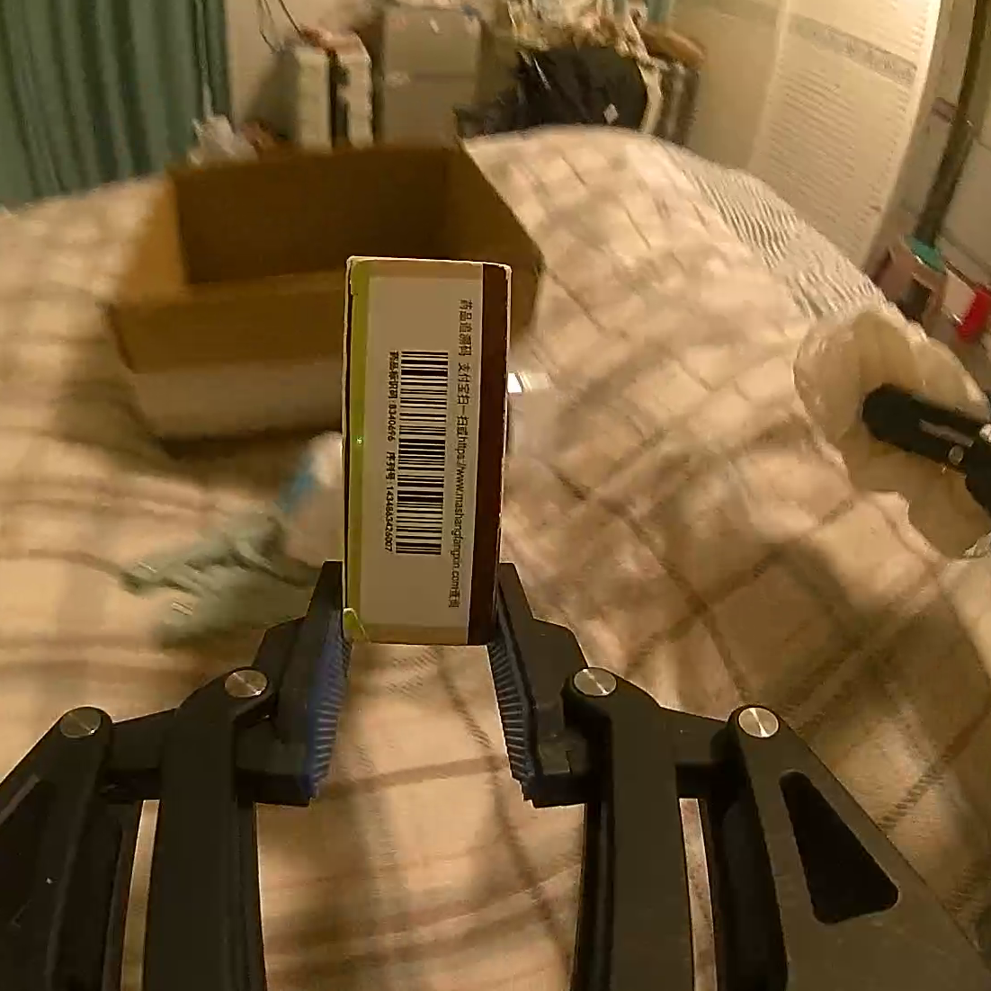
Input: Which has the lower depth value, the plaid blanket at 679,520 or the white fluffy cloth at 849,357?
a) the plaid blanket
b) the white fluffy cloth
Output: b
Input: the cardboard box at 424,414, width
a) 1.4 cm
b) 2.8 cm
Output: b
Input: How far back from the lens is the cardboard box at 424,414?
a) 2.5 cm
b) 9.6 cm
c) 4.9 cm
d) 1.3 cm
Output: b
